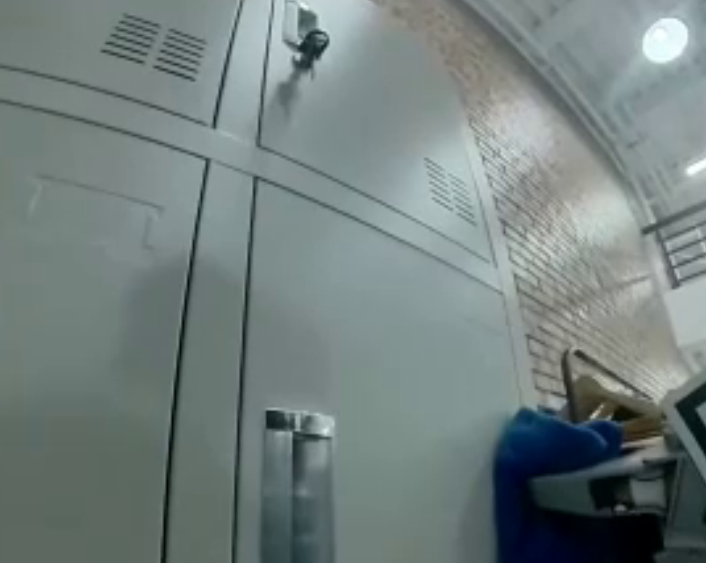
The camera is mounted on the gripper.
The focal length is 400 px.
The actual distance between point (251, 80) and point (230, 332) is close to 218mm.
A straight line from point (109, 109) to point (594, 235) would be 3468mm long.
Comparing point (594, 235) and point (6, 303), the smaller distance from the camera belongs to point (6, 303).
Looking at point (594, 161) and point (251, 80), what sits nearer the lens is point (251, 80).
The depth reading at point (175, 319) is 177mm.
